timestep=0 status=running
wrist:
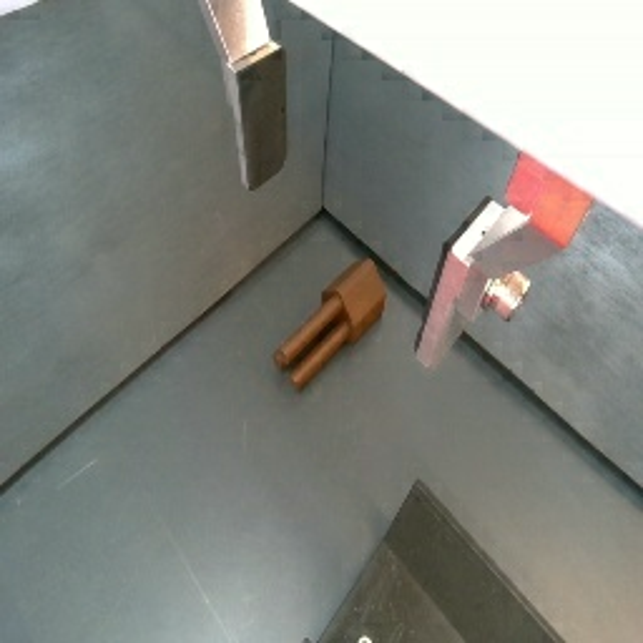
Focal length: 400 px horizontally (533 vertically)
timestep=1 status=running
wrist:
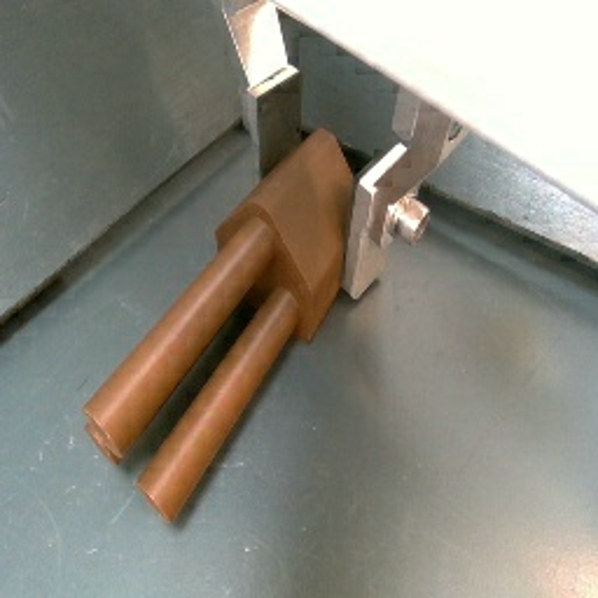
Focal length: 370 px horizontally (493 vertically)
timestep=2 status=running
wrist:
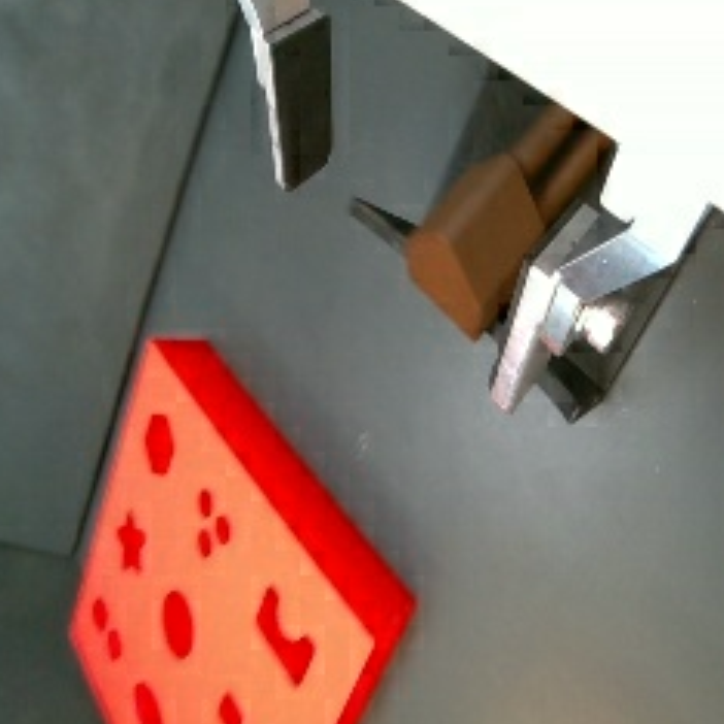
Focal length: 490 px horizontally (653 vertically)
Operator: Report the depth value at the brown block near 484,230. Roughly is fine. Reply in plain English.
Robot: Its depth is about 18 centimetres.
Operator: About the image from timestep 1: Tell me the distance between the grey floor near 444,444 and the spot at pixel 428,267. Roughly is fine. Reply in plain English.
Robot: About 6 centimetres apart.
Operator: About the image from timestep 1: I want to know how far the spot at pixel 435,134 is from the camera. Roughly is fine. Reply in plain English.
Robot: Its depth is about 11 centimetres.
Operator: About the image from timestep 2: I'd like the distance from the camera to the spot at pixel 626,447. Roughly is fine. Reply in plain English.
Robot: About 23 centimetres.
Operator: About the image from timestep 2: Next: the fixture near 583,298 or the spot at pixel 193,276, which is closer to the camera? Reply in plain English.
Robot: Closer: the fixture near 583,298
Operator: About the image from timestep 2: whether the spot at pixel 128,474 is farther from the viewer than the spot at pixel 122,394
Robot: nope
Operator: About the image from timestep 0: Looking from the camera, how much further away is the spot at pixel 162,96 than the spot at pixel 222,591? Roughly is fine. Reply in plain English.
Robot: My estimate is 7 centimetres.
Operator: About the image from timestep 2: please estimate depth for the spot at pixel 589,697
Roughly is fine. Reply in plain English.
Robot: It's 24 centimetres away.
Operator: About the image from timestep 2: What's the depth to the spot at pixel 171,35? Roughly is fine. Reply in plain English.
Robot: The depth is 36 centimetres.
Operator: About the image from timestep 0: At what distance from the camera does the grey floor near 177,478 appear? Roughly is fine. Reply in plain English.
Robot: Estimated at 29 centimetres.
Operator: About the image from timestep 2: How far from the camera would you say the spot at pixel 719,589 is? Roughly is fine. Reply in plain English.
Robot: It's roughly 21 centimetres from the lens.
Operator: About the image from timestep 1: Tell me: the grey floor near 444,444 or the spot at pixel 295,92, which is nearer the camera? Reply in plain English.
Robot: That would be the grey floor near 444,444.
